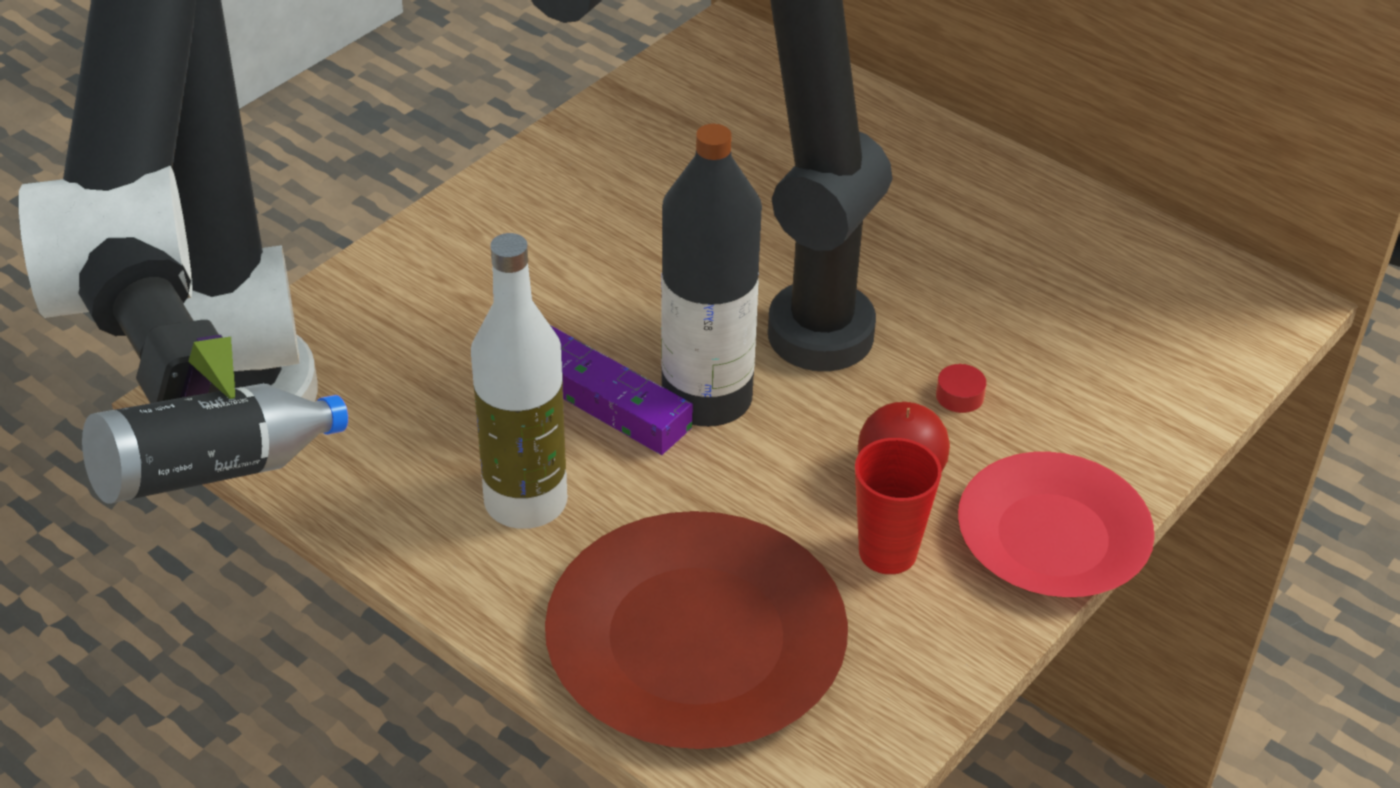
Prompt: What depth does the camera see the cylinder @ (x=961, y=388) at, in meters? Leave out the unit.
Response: 1.91

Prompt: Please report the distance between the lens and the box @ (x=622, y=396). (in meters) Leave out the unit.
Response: 1.87

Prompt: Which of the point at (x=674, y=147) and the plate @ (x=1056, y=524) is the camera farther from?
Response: point at (x=674, y=147)

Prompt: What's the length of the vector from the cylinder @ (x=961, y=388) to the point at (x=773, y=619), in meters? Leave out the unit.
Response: 0.33

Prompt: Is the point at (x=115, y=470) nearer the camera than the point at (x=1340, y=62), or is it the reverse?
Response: point at (x=115, y=470)

